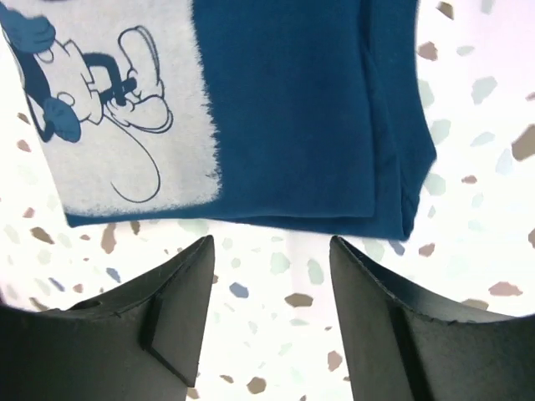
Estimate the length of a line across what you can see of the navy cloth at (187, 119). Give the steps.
True span ≈ 21.6 cm
Edge pixels: (33, 119), (424, 119)
Span in the image = 424 − 33 = 391 px
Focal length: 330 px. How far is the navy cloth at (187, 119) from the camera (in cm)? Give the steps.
Depth = focal length × true span / span in the image = 330 × 21.6 / 391 = 18.2 cm
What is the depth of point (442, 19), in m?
0.17
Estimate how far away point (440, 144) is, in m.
0.19
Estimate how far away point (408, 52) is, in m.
0.18
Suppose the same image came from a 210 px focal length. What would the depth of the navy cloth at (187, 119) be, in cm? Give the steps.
Depth = focal length × true span / span in the image = 210 × 21.6 / 391 = 11.6 cm
